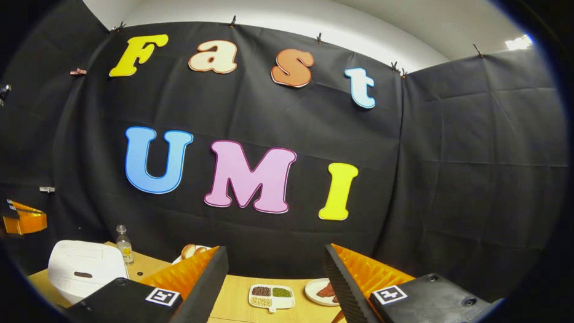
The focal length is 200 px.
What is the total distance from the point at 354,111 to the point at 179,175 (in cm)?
91.5

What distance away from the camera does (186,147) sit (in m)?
0.766

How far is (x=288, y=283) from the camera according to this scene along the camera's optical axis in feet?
2.153

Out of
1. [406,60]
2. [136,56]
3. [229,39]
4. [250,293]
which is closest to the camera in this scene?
[250,293]

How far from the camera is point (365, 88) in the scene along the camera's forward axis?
38.52 inches

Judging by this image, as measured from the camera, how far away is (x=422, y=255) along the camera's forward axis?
0.705 meters

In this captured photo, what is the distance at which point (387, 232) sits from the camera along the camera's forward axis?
93.7 centimetres

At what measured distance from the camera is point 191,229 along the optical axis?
2.490ft

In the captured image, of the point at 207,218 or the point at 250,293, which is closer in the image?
the point at 250,293

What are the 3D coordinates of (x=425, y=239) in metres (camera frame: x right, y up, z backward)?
(0.701, -0.437, -0.734)

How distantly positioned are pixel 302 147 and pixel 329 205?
1.103 feet

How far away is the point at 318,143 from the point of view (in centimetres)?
90.2

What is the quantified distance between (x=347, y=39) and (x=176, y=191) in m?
1.459

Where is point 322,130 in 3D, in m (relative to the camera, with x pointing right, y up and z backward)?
(0.170, 0.167, -0.911)

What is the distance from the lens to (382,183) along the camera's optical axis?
3.190ft

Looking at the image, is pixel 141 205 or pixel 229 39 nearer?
pixel 141 205

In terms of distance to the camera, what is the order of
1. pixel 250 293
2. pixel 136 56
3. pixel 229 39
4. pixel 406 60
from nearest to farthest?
pixel 250 293, pixel 136 56, pixel 229 39, pixel 406 60

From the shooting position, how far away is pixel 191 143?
0.773 m

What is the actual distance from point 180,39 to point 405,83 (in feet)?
4.578

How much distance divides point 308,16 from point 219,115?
3.543ft

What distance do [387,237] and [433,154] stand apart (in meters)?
0.565

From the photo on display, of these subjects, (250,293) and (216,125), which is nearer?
(250,293)

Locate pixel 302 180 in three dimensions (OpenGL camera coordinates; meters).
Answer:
(0.072, -0.097, -0.877)
